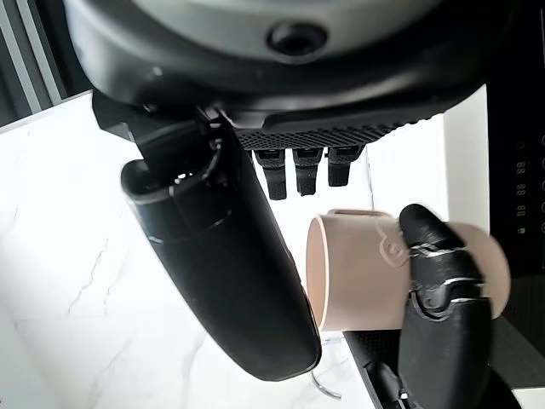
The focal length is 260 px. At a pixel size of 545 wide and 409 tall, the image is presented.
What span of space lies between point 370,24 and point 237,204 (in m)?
0.043

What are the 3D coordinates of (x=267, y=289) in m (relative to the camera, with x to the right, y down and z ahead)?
(-0.001, 0.021, 0.072)

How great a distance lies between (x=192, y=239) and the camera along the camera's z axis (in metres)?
0.063

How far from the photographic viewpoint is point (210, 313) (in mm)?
74

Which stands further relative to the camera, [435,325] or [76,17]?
[435,325]

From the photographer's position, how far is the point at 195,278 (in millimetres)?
68

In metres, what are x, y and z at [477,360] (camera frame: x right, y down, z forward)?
(0.090, 0.064, 0.111)

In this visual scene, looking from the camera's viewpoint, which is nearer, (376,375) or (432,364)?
(432,364)

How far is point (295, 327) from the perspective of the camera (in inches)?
3.27

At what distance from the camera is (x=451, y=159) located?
0.257m

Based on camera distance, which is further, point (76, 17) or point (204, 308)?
point (204, 308)

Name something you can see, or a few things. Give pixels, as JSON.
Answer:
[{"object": "cup", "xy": [358, 272]}]

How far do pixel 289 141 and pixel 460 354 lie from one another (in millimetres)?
119

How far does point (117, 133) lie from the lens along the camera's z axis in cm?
5.6

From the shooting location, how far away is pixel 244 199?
2.52 inches

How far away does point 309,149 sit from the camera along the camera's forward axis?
14.6cm
